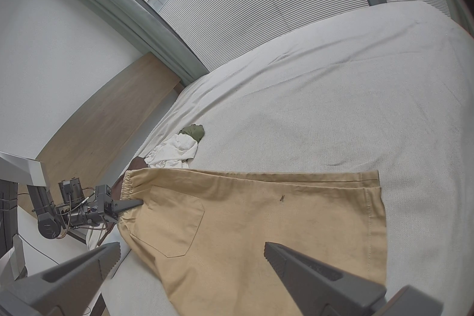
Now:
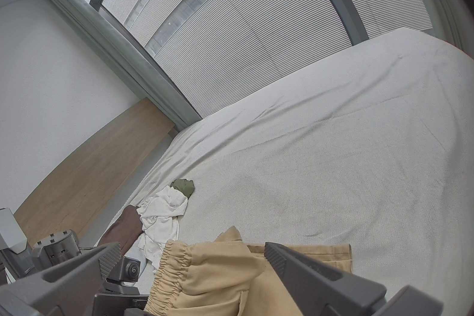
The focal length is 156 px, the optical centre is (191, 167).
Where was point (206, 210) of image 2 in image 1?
[217, 150]
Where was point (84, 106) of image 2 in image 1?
[85, 65]
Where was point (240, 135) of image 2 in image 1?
[252, 80]
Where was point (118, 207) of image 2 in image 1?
[126, 162]
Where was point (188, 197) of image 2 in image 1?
[197, 141]
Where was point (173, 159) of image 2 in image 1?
[180, 111]
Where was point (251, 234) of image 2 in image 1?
[268, 167]
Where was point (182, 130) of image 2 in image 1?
[189, 84]
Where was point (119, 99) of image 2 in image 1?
[121, 54]
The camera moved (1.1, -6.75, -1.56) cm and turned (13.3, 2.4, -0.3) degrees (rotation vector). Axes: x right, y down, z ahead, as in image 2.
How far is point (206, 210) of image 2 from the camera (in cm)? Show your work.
Same point in image 1: (217, 150)
Lens distortion: small
Corrected for the turn = (217, 150) rotated by (-13.3, -2.4, 0.3) degrees = (210, 186)
Shift in y = 186 − 210 = -24 px
Pixels from centre = 186 − 167 = 19 px
Depth = (focal length × move down − pixels from centre × move ahead) ÷ shift = (156 × (-6.75) − 19 × (-1.56)) ÷ (-24) = (-1053 − (-29.64)) ÷ (-24) = -1023.36 ÷ (-24) = 42.6 cm
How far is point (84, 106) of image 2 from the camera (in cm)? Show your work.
Same point in image 1: (85, 65)
Lens distortion: too large to triangulate
Depth by eye ≈ 102.8 cm
